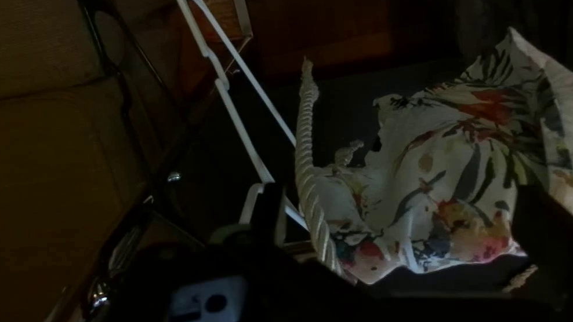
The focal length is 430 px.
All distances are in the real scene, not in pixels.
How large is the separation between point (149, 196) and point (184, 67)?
736mm

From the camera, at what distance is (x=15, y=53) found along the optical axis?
23.95 inches

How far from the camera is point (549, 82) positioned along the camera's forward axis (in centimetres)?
31.1

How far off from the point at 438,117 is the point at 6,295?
84.5 cm

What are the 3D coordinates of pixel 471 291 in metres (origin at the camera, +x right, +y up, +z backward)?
(0.351, -0.248, -0.788)

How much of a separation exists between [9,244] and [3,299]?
142 mm

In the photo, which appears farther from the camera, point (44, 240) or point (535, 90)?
point (44, 240)

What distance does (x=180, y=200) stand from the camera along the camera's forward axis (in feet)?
1.34

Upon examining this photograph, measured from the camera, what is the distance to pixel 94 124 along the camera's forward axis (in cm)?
66.1

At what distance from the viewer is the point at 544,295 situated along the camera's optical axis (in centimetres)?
78.7

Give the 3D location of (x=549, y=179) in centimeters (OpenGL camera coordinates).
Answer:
(15.9, -1.1, -24.7)

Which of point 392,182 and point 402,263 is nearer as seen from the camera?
point 402,263

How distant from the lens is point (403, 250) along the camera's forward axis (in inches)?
9.50

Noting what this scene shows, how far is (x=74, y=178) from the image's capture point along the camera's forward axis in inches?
27.24

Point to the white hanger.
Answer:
(240, 128)

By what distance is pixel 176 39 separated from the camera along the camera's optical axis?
99.5 cm

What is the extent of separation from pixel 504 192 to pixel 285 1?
33.32 inches

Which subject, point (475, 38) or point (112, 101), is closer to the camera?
point (475, 38)
